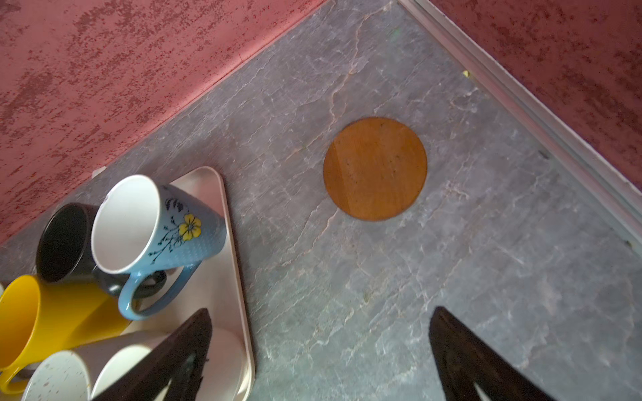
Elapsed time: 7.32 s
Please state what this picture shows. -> The picture shows a grey, marble-patterned surface with a round wooden disc on it and several mugs on a light-coloured tray to the left.
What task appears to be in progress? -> The gripper may be about to move a mug between the tray and the round wooden disc.
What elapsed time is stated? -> The stated elapsed time is 7.32 s.
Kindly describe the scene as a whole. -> A grey, veined surface is seen from above, bordered by reddish areas along the upper edges. Several mugs, including a yellow one and a blue one with a floral decoration, are gathered on a pale tray at the left, and a round brown wooden disc lies apart from them. Two dark gripper fingers are visible at the bottom edge.
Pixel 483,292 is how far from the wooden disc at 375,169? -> ~14.1 centimetres.
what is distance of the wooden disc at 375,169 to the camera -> ~24.3 centimetres.
